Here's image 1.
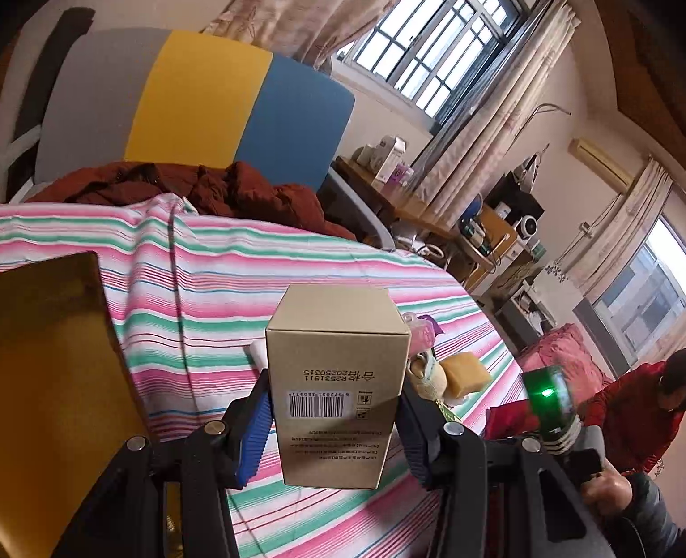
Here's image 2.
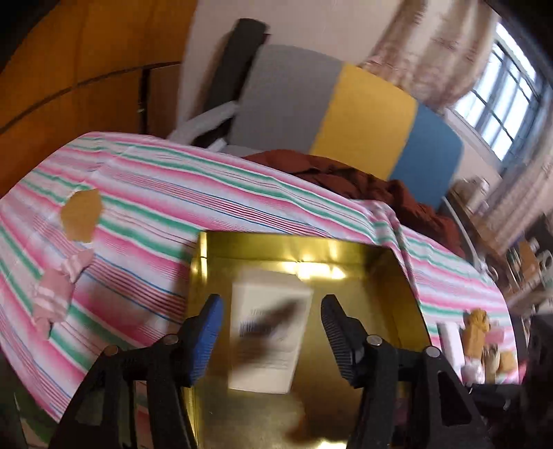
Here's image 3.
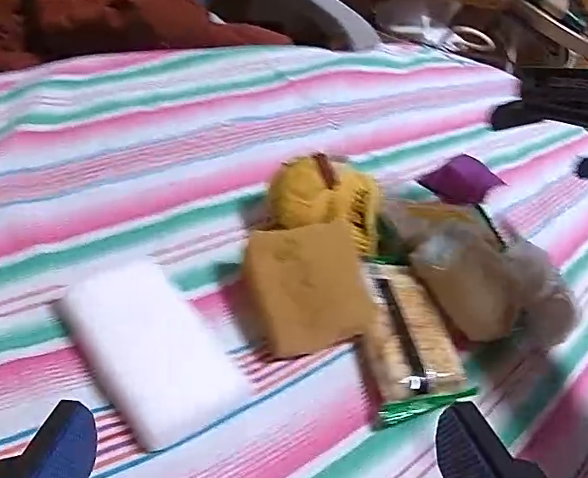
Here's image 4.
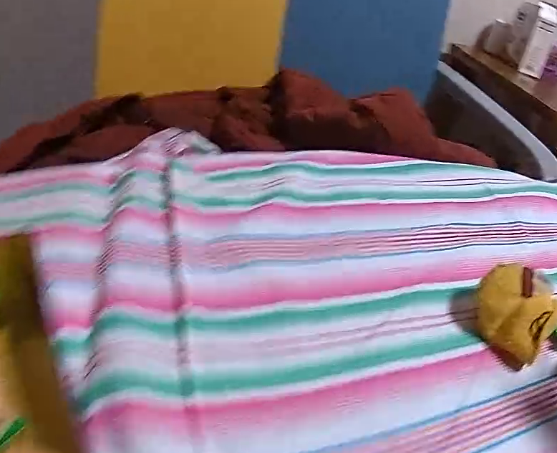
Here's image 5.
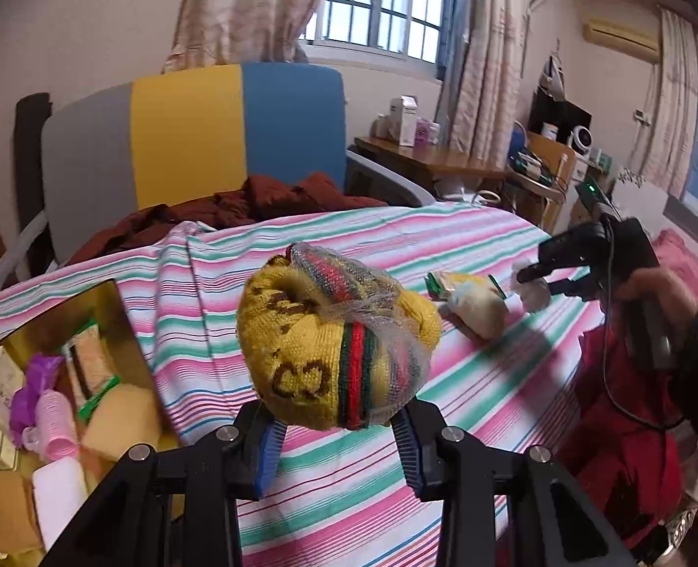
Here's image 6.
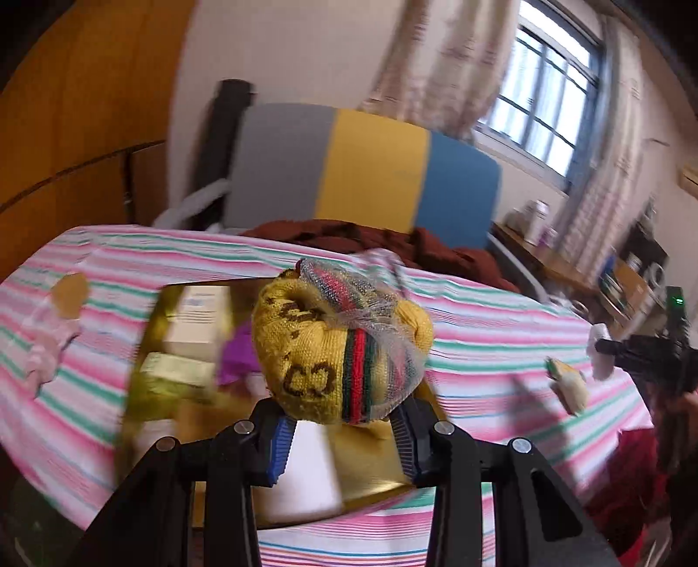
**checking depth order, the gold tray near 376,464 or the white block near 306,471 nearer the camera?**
white block

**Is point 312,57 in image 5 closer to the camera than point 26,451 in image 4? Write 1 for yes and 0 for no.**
0

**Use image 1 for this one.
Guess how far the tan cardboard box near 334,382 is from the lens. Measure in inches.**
3.8

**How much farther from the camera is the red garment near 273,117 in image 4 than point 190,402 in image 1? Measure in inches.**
21.8

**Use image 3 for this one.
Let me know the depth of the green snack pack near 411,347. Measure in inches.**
11.0

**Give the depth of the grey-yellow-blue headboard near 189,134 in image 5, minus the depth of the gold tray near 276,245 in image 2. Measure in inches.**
20.2

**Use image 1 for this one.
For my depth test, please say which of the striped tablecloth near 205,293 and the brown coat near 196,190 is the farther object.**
brown coat

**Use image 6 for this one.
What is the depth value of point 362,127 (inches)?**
34.5

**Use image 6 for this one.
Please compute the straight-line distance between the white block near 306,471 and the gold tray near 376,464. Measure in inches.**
3.0

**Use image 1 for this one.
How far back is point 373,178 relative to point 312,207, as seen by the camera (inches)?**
27.5

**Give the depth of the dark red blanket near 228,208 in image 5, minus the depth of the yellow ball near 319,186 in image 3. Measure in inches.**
17.5

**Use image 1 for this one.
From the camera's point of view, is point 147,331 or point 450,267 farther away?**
point 450,267

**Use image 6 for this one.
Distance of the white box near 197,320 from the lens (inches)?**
10.1

